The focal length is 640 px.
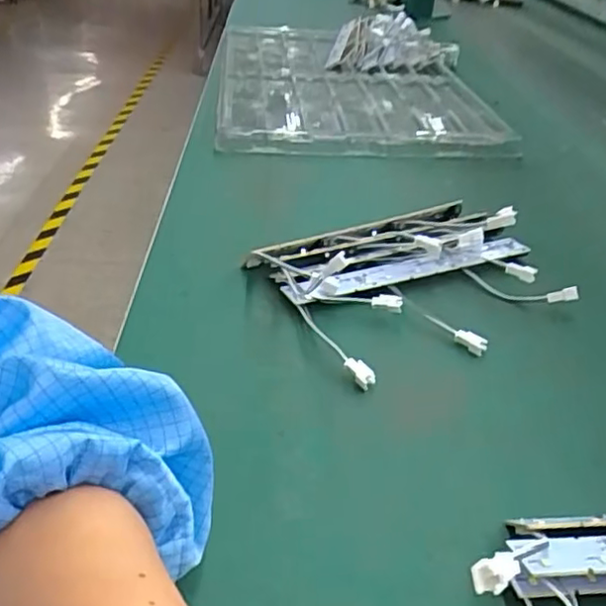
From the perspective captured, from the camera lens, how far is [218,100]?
0.77 metres

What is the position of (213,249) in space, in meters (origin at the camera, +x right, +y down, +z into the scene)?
(-0.087, -0.053, 0.627)

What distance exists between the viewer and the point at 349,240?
480 millimetres

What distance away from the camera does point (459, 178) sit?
639 mm

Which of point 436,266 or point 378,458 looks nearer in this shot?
point 378,458

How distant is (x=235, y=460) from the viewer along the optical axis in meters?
0.31

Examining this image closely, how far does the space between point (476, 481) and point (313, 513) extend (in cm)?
8.6

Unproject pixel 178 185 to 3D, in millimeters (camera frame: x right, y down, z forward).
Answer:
(-126, -119, 650)

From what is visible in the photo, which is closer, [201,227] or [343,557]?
[343,557]

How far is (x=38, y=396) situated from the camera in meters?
0.21

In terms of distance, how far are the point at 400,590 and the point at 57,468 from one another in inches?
5.84

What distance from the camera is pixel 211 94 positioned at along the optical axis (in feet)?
2.59

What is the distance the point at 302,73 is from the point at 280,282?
1.724ft

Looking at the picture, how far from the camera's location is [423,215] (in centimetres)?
51.3

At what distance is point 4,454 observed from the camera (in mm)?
190

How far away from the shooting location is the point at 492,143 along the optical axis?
0.66m

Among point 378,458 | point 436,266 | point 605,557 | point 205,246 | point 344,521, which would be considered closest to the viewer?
point 605,557

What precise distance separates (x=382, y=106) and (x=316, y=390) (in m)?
0.52

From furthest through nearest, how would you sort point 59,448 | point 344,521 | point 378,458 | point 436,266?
point 436,266, point 378,458, point 344,521, point 59,448

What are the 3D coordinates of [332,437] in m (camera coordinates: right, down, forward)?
(0.015, 0.069, 0.329)

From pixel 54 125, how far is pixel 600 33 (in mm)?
2022

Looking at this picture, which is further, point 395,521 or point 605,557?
point 395,521

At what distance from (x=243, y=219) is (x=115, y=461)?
42.5 centimetres
